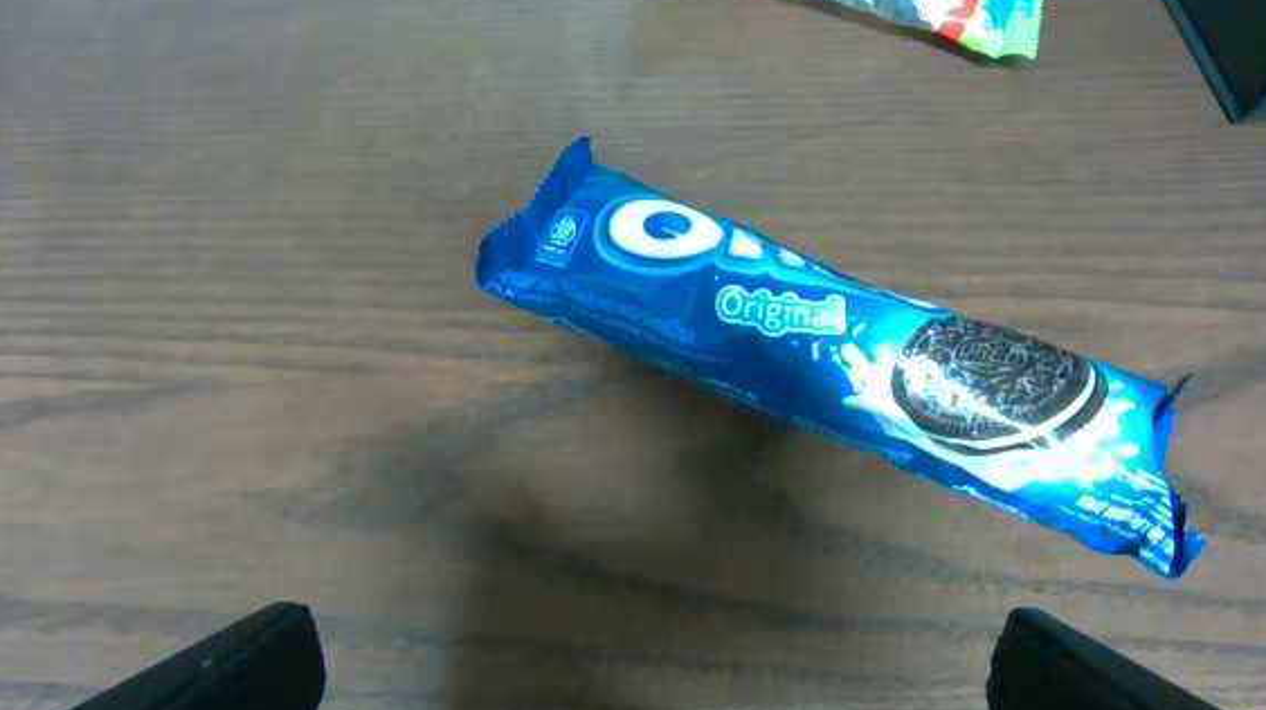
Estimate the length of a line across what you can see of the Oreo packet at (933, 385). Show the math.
True span ~ 17.1 cm
Endpoints: (522, 211), (1169, 486)
Apparent span = sqrt((1169 - 522)**2 + (486 - 211)**2) = 703 px
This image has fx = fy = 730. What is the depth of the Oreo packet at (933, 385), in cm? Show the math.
Depth = focal length * true span / apparent span = 730 * 17.1 / 703 = 17.8 cm
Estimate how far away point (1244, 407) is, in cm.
20.9
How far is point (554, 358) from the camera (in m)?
0.218
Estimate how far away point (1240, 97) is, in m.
0.245
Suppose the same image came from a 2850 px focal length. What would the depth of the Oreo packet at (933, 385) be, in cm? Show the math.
Depth = focal length * true span / apparent span = 2850 * 17.1 / 703 = 69.3 cm
